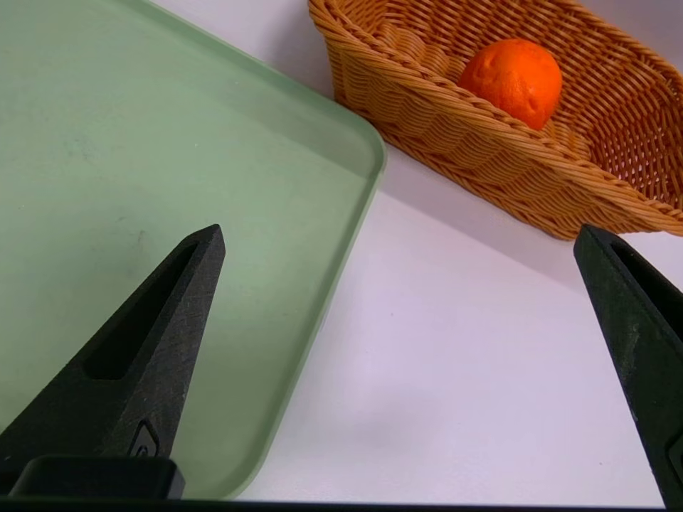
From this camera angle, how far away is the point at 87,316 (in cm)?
22.8

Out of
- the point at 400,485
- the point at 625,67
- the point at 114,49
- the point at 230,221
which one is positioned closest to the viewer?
the point at 400,485

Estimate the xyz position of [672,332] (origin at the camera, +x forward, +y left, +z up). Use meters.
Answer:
(0.080, -0.060, -0.014)

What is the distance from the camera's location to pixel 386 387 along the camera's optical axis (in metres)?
0.260

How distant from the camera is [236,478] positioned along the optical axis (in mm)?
214

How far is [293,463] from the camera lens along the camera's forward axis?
8.95 inches

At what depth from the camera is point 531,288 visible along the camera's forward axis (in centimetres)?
32.9

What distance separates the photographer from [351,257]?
294 mm

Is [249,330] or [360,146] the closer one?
[249,330]

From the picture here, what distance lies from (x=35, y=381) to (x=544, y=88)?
0.340 metres

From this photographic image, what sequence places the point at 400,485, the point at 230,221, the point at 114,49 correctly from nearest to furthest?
the point at 400,485
the point at 230,221
the point at 114,49

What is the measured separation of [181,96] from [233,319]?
15.7cm

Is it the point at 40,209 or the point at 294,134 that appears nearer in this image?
the point at 40,209

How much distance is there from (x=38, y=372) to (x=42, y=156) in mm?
120

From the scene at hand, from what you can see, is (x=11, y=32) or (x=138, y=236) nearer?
(x=138, y=236)

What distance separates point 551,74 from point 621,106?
129 mm

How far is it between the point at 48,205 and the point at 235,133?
4.59 inches

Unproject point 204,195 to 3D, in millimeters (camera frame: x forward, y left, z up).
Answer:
(277, 81, 36)

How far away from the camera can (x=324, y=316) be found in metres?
0.268

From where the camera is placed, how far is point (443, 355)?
0.281 meters

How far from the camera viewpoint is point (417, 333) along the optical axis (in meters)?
0.283

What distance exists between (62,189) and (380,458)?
0.222m

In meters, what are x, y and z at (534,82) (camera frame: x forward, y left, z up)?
(0.308, -0.131, 0.118)
